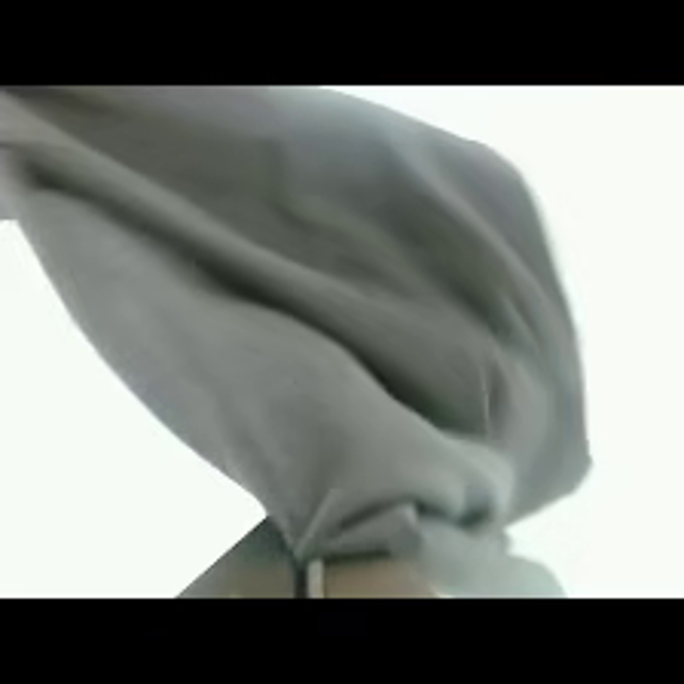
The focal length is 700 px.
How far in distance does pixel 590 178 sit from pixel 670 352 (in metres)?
0.142

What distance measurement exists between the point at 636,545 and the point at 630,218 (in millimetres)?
227

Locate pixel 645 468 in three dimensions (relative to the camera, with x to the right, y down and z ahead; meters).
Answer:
(0.229, 0.058, 0.462)

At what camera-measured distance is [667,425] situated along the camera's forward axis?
1.514 feet

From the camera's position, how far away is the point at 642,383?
473 mm

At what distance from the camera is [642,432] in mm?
467

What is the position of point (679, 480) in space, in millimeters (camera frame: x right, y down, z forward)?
(246, 65, 452)

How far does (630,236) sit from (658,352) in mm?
87

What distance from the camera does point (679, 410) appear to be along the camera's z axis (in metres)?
0.461

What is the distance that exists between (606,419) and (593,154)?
198 millimetres

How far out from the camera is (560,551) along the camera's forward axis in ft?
1.544

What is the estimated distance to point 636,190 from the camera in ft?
1.645

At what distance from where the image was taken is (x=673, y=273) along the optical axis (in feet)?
1.576

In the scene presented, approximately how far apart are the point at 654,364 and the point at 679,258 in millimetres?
76

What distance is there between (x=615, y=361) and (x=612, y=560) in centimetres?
13.4

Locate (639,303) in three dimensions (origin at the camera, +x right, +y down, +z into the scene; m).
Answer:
(0.237, -0.053, 0.485)

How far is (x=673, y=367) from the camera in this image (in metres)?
0.467

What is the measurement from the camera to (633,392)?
475 millimetres
